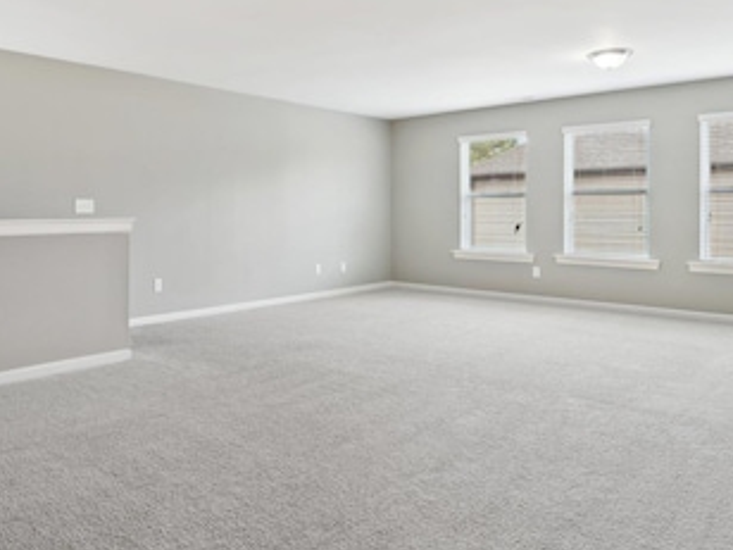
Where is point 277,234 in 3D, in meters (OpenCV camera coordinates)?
(-1.10, -0.51, 7.53)

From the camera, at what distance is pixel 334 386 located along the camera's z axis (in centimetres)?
411

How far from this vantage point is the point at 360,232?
8.70 meters

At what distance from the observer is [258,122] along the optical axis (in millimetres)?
7151

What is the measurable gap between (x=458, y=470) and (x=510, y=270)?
5440 millimetres

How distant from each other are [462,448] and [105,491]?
1.59 m

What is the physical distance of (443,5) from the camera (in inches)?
158

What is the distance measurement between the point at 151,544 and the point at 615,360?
3779 mm

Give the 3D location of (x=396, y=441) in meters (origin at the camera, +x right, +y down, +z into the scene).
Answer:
(0.13, 0.79, 3.18)

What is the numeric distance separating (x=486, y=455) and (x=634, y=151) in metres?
5.18

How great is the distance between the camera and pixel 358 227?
865 centimetres

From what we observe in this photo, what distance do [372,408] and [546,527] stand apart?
1443 mm

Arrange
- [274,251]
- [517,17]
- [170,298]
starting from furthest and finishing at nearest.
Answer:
1. [274,251]
2. [170,298]
3. [517,17]

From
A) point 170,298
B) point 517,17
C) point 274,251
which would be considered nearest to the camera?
point 517,17

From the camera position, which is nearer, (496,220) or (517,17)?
(517,17)

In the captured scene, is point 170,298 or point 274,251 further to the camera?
point 274,251

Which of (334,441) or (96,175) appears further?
(96,175)

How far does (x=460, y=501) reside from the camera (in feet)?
8.42

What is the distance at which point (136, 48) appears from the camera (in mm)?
4953

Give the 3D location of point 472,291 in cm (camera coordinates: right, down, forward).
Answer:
(132, 17, 835)

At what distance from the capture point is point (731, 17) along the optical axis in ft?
14.5

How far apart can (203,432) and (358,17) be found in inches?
113

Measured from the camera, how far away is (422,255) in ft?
29.1
